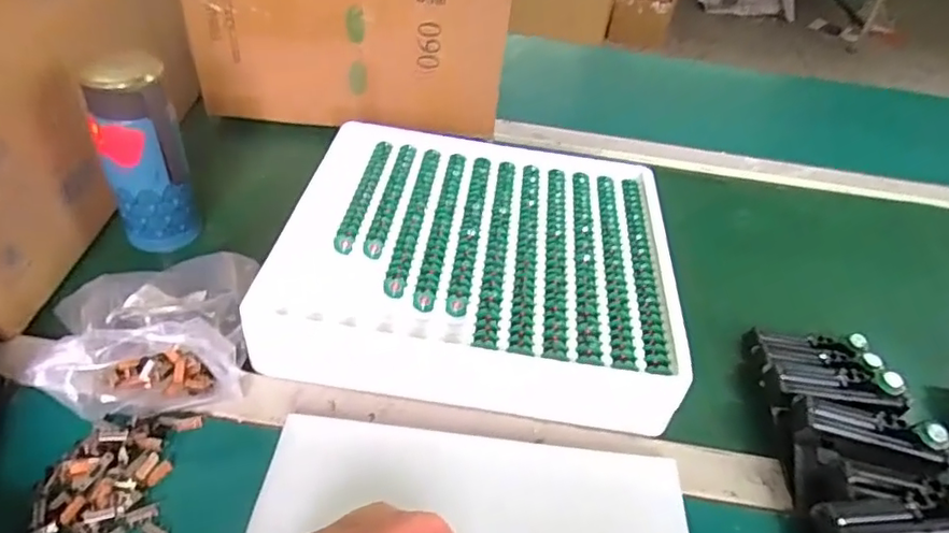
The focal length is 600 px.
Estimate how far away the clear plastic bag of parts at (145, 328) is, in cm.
45.0
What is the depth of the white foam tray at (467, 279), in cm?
55.0
